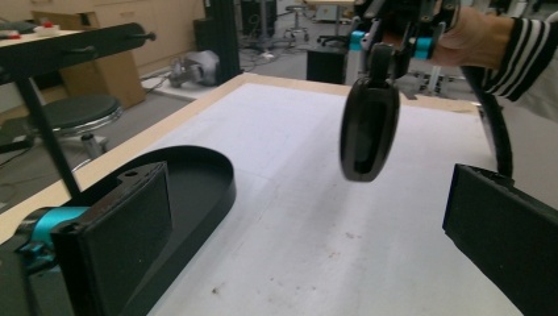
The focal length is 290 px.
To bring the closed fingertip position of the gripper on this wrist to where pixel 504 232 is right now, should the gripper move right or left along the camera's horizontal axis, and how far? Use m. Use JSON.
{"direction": "right", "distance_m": 0.048}

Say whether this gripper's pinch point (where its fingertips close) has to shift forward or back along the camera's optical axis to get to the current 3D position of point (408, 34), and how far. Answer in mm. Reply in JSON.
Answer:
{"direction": "forward", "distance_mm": 101}

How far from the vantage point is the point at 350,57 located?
2.084 metres

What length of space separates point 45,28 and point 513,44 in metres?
1.736

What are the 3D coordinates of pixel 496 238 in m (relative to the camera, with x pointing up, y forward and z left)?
(-0.021, 0.075, -0.057)

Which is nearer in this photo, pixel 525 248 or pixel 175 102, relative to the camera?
pixel 525 248

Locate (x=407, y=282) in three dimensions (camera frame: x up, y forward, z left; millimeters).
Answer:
(-114, 259, -117)

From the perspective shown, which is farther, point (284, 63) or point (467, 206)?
point (284, 63)

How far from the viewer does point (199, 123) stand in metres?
0.531

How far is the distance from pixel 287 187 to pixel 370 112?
0.644 ft

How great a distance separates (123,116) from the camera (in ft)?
6.746

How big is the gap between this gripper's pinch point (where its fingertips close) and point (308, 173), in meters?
0.286

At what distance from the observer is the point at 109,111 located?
1085mm

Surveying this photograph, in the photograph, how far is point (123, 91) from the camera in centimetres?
210.8

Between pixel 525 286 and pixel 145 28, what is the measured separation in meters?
3.188

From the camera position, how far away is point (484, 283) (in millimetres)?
257

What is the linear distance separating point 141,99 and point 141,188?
2483 mm

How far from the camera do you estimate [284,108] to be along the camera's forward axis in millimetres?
578

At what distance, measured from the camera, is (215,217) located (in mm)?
308

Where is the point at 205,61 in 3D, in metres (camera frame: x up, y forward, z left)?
(0.770, 2.270, 0.584)

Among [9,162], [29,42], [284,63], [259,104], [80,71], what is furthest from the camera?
[284,63]

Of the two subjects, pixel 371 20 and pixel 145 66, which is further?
pixel 145 66

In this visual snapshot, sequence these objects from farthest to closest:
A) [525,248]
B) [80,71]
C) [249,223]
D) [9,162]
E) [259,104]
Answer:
[80,71] > [9,162] > [259,104] > [249,223] > [525,248]

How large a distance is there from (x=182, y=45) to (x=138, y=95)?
1.175 m

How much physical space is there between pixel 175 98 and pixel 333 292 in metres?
2.318

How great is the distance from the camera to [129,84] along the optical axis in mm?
2137

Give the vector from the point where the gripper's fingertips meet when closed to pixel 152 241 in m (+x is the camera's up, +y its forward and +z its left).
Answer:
(-0.015, -0.037, 0.044)
